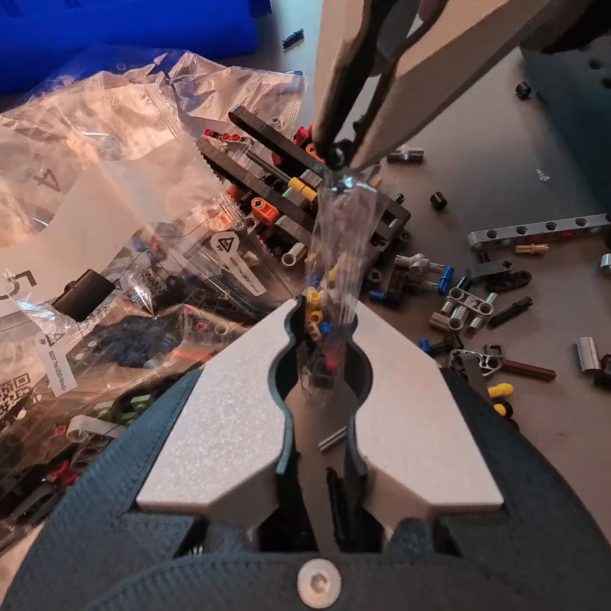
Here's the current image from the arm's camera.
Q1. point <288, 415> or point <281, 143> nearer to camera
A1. point <288, 415>

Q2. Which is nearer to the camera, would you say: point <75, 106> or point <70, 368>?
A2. point <70, 368>

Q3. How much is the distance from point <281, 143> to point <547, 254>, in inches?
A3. 6.4

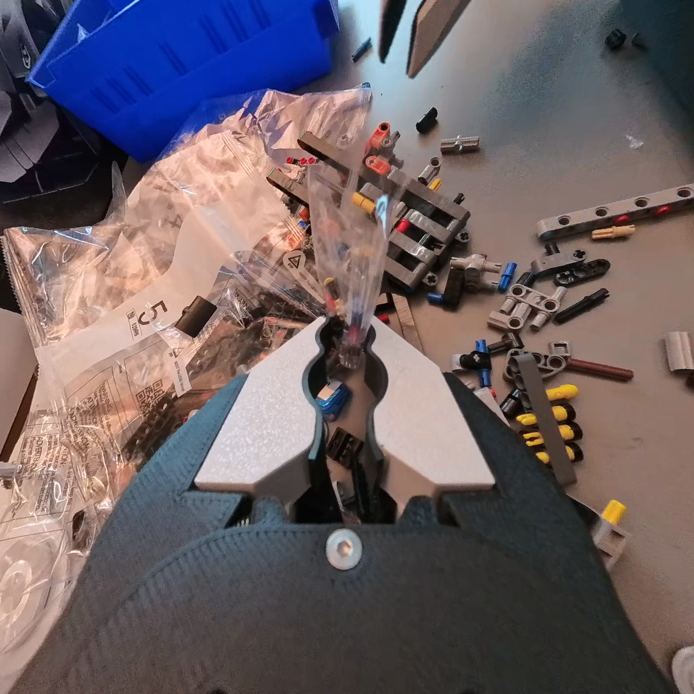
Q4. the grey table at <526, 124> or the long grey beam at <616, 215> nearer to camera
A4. long grey beam

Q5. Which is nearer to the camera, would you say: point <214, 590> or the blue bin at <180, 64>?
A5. point <214, 590>

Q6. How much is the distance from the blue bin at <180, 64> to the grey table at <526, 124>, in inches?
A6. 12.1

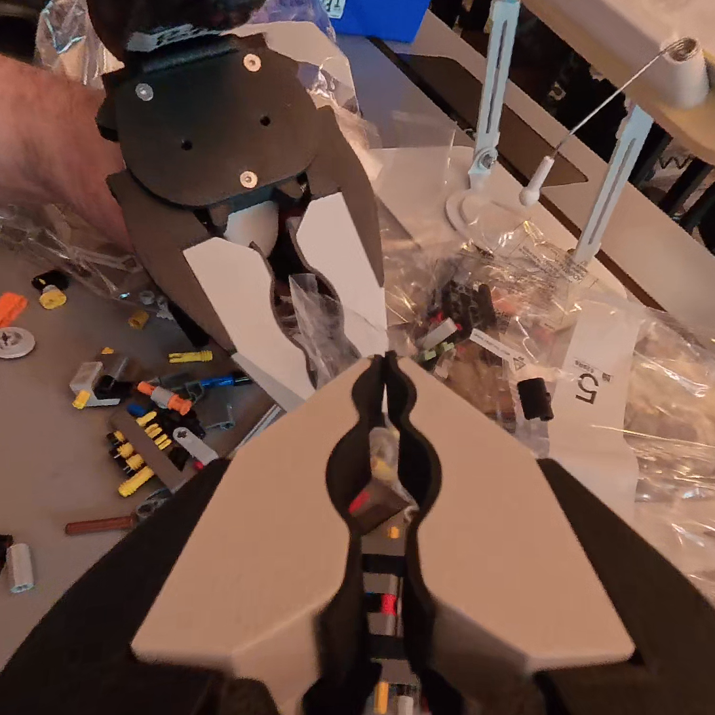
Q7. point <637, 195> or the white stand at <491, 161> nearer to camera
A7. white stand at <491, 161>

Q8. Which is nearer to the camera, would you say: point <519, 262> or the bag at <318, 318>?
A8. bag at <318, 318>

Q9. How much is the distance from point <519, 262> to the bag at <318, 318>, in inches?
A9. 9.5

